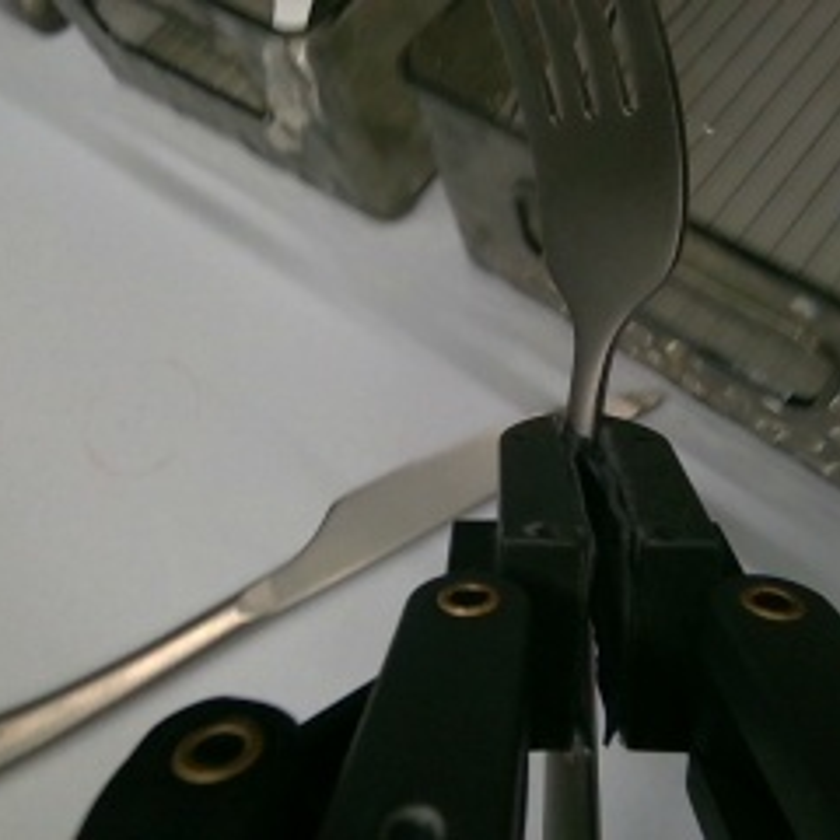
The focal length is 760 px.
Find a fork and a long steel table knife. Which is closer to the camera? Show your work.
Fork: at (586, 61), depth ≈ 9.2 cm
Long steel table knife: at (404, 505), depth ≈ 21.1 cm
Compare the depths: 9.2 < 21.1
Answer: fork
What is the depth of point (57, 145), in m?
0.289
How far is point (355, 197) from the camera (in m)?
0.244
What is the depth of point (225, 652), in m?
0.204
